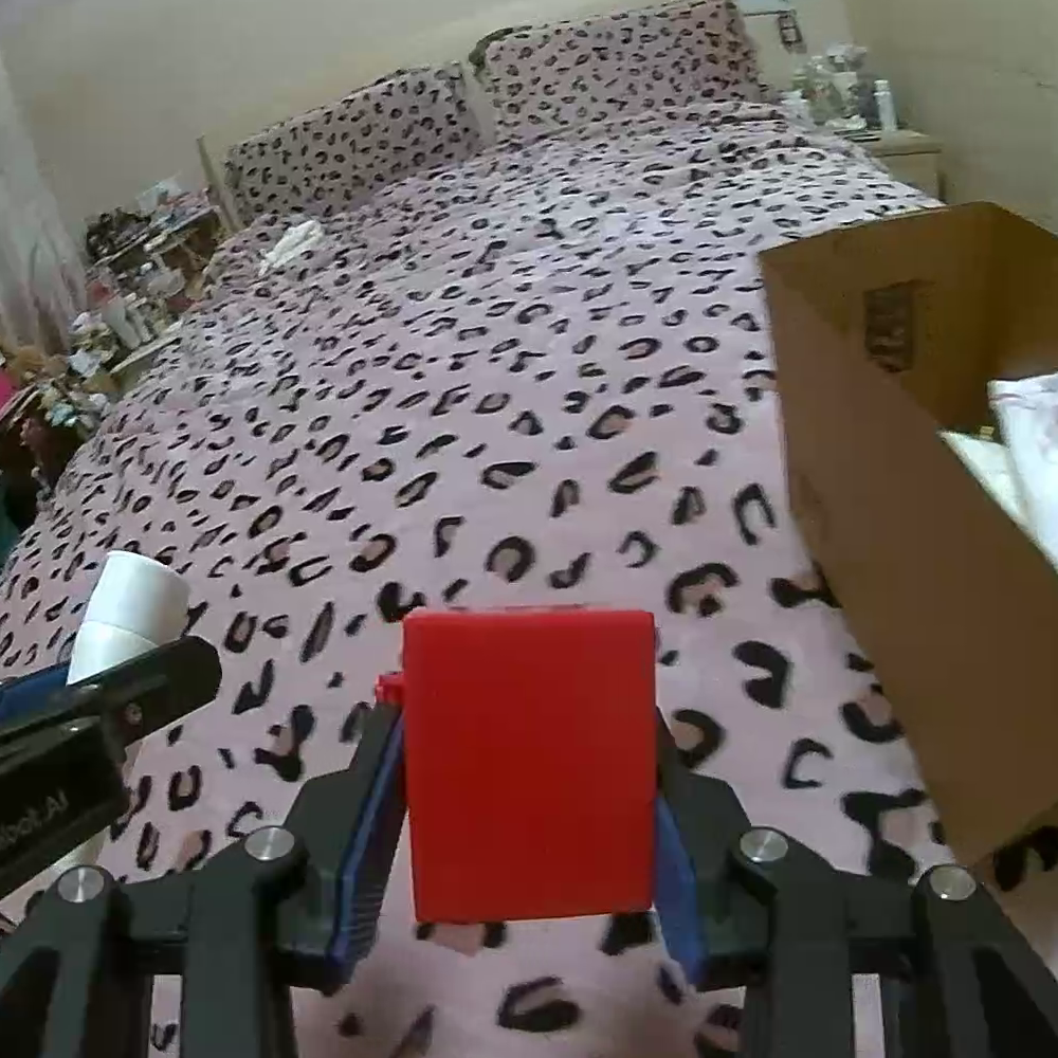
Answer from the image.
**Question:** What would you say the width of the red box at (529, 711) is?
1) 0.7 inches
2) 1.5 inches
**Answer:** 2)

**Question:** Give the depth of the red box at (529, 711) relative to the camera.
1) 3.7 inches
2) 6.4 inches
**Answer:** 1)

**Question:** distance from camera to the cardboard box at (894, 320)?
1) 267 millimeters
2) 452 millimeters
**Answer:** 1)

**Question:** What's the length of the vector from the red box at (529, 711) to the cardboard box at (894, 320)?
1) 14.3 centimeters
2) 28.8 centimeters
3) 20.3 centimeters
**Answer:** 2)

